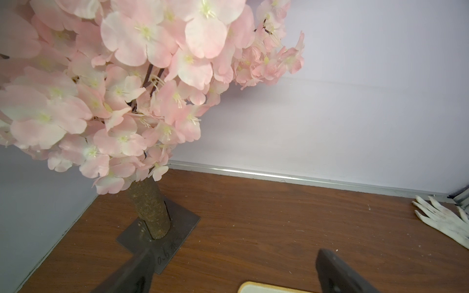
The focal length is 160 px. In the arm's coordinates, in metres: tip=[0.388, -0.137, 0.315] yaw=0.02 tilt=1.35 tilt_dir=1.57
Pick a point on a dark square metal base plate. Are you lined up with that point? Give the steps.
Dark square metal base plate: pixel (134, 238)
Where the gripper would land if lowered straight down: below the image
Error right in the image ≈ -0.210 m
Error up in the image ≈ 0.135 m
Image right, in the arm's axes = (cos(yaw), sin(yaw)) = (cos(0.02), sin(0.02)) = (1.000, 0.020)
Image up, in the arm's axes = (-sin(yaw), cos(yaw)) = (-0.020, 1.000)
Move = error right × image right + error up × image up = -0.210 × (1.000, 0.020) + 0.135 × (-0.020, 1.000) = (-0.213, 0.131) m
New position = tip + move = (0.388, -0.137) + (-0.213, 0.131) = (0.175, -0.006) m
Distance to move = √((-0.213)² + 0.131²) = 0.250 m
Lined up (within 0.02 m)? 0.250 ≥ 0.02, so no
